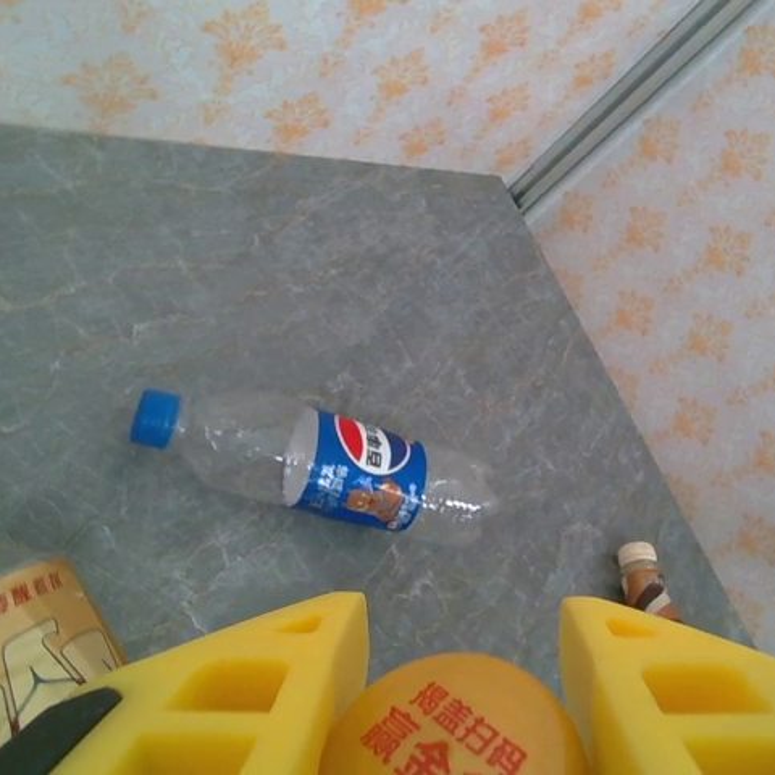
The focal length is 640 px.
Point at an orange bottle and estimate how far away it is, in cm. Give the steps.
Position in the image: (456, 728)
Opposite edges: (344, 714), (565, 714)
Size in pixels = 565 - 344 = 221 px
True size ≈ 2.7 cm
Depth = focal length · true size / size in pixels = 640 · 2.7 / 221 = 7.8 cm
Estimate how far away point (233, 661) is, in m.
0.071
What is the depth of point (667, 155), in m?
0.680
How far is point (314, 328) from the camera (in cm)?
47.4
